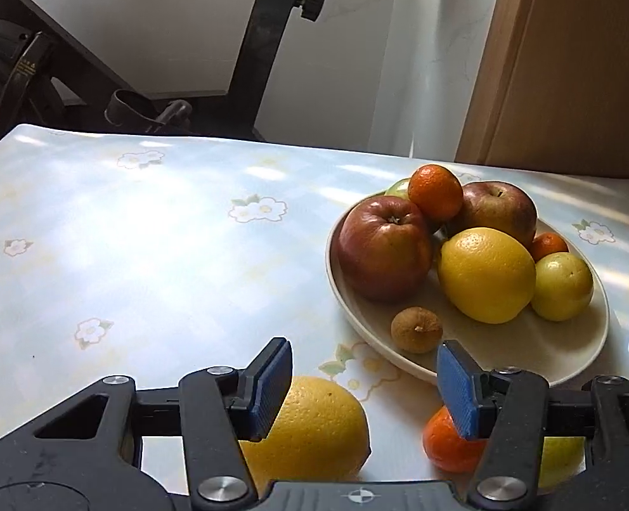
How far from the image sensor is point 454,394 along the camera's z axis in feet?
0.387

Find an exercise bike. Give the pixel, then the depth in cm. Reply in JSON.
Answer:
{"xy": [54, 30], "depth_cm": 65.8}

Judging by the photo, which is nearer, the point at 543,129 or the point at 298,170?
the point at 298,170

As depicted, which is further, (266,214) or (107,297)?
(266,214)

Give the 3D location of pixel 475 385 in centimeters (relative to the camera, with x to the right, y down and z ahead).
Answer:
(3.8, 3.2, 10.7)

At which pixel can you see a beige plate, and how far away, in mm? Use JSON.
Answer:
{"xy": [536, 347], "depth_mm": 276}

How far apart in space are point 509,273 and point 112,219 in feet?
0.942

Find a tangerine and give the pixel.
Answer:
(450, 439)

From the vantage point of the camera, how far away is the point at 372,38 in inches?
38.77

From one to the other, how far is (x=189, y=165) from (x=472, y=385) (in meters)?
0.363

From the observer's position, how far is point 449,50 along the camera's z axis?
615 mm

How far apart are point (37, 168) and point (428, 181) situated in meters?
0.357

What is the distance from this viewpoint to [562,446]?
0.185 metres

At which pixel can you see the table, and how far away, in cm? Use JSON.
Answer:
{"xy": [117, 252], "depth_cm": 31.8}

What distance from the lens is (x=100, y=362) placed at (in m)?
0.247

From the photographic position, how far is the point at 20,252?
0.306m

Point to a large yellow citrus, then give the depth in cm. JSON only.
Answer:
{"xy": [488, 274], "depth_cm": 25.8}

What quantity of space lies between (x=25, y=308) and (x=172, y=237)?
0.120 meters

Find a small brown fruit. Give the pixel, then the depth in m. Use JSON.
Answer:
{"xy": [416, 329], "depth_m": 0.251}

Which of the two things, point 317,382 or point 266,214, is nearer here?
point 317,382

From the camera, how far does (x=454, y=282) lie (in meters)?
0.269

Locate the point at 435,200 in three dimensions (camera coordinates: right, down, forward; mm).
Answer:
(76, -35, 290)

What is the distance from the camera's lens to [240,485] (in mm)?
63
